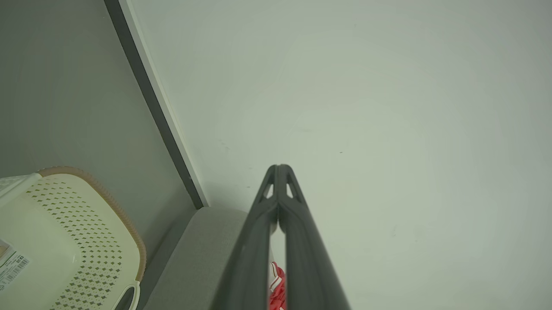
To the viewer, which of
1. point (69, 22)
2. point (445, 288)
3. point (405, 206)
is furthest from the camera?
point (445, 288)

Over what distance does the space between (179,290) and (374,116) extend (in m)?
0.712

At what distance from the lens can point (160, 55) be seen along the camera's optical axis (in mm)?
535

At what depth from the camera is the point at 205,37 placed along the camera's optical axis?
51.2 centimetres

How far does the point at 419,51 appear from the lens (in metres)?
0.505

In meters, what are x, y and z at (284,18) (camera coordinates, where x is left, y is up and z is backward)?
(-0.017, 0.344, -0.488)

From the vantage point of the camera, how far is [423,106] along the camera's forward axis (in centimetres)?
55.8

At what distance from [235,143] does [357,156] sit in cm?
38.8

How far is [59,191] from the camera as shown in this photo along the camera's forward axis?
1.015ft

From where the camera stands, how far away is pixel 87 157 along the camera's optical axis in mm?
470

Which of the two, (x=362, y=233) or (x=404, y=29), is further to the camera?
(x=362, y=233)

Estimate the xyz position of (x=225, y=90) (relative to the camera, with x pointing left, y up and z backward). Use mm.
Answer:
(147, 206, -583)

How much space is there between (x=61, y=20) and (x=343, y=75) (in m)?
0.657

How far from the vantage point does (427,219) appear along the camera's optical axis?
2.331ft

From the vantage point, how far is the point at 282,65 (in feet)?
1.785

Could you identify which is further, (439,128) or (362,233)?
(362,233)

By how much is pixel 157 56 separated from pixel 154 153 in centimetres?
30.8

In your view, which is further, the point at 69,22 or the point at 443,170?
the point at 443,170

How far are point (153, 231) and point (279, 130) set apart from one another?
0.528 meters

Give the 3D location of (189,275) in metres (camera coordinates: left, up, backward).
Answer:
(0.241, -0.308, -0.557)

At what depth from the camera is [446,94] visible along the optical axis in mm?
532

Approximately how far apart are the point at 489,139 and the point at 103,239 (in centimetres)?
94.3

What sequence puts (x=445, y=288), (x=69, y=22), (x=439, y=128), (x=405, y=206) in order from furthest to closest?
(x=445, y=288) > (x=405, y=206) > (x=439, y=128) > (x=69, y=22)
